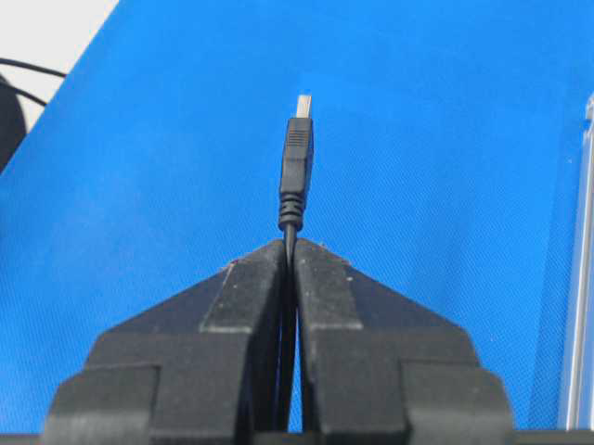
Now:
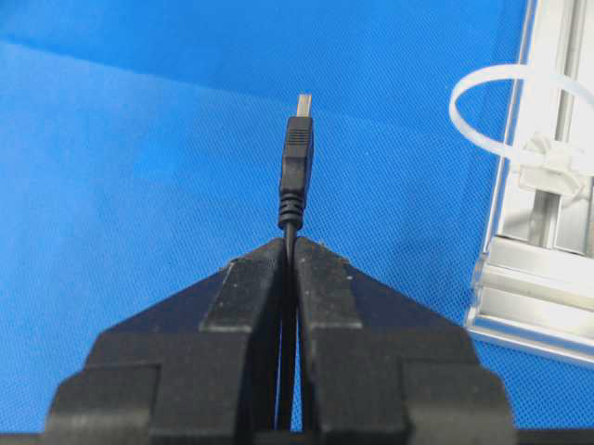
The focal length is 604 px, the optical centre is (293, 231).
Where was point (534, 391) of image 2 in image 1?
out of view
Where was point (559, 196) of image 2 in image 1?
out of view
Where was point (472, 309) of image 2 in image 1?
out of view
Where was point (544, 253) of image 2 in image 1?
out of view
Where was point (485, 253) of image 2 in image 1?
out of view
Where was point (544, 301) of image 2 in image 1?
out of view
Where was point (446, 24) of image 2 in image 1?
out of view
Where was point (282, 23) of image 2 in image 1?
out of view
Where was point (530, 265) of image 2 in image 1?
out of view
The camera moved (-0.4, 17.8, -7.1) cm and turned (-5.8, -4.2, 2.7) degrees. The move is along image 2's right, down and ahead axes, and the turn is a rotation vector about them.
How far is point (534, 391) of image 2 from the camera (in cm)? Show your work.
In image 1: out of view, so can't triangulate
Depth ~ 20.5 cm
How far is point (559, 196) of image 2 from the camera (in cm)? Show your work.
In image 1: out of view, so can't triangulate
Depth ~ 20.7 cm
